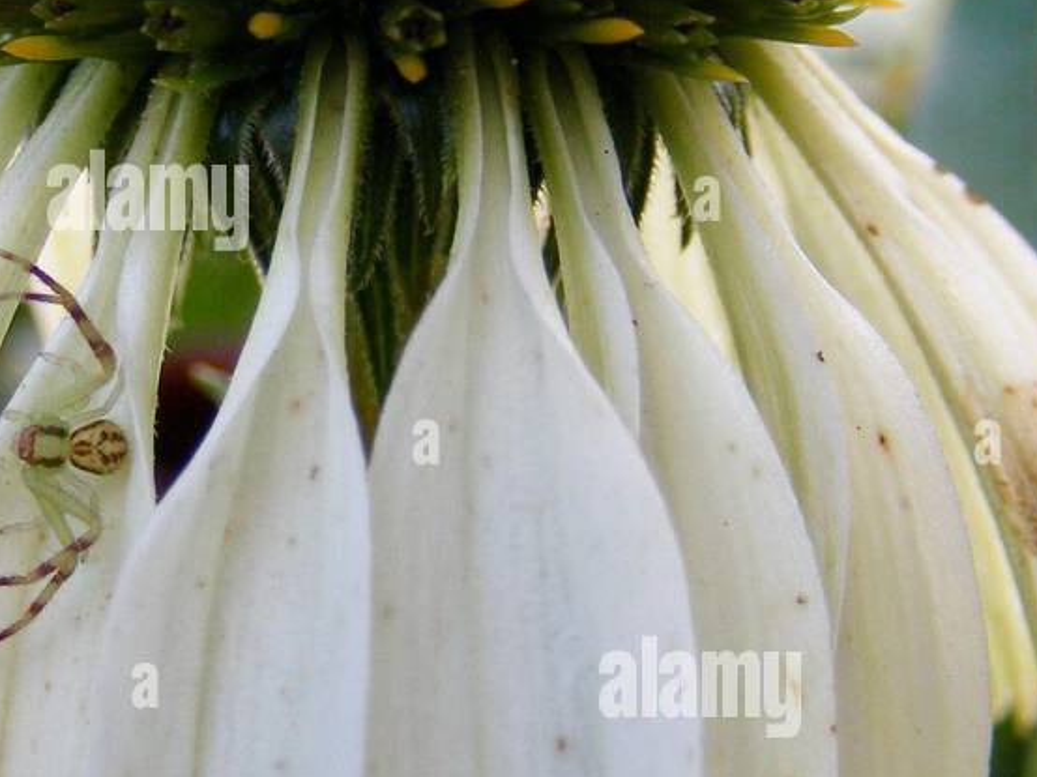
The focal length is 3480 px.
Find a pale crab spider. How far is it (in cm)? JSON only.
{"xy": [57, 463], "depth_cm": 10.5}
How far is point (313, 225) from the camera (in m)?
0.109
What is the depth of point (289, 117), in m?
0.115
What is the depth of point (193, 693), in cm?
10.0
